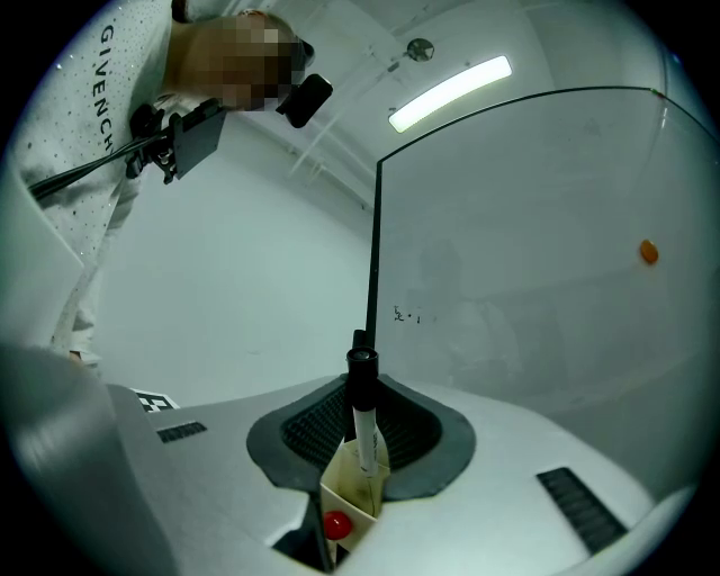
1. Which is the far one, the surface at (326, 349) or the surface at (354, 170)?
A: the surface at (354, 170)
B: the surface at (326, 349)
A: the surface at (354, 170)
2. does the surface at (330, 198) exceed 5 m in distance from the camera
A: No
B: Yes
A: No
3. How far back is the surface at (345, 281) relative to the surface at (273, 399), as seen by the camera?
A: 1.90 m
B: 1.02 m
B: 1.02 m
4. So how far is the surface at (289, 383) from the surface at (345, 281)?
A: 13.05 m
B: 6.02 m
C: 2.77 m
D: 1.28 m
D: 1.28 m
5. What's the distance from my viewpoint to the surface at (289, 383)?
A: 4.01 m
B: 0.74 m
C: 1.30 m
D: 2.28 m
C: 1.30 m
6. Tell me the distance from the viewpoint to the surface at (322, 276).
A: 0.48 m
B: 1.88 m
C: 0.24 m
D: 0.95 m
B: 1.88 m
